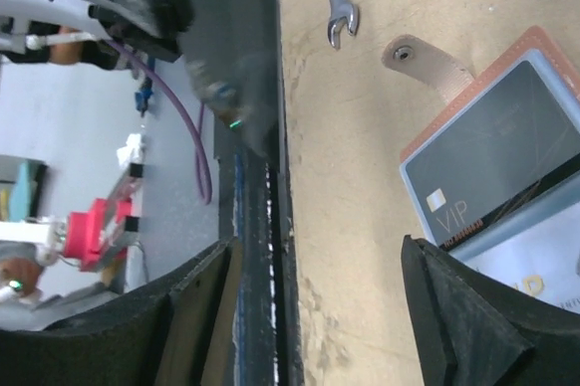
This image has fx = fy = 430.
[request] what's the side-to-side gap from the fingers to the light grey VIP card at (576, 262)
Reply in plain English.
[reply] Around 90 mm right.
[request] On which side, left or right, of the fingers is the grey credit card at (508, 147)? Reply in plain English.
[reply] My answer: right.
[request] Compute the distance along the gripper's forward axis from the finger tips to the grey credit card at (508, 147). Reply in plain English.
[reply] About 48 mm.
